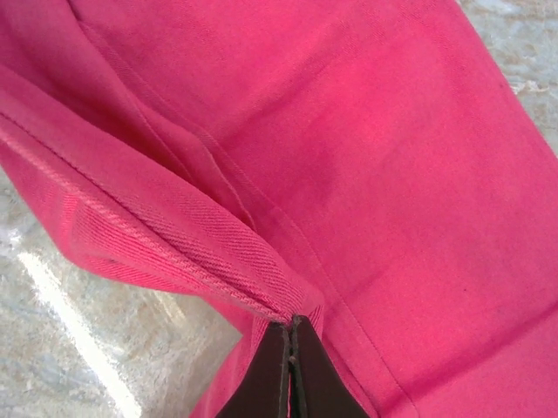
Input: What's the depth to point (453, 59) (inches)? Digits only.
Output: 10.3
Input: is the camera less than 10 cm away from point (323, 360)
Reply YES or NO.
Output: YES.
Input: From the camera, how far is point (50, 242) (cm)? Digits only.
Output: 23.5
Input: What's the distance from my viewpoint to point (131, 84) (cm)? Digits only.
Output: 23.7
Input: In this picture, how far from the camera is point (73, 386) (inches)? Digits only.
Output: 9.0
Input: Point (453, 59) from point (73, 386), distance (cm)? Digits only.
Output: 36.0
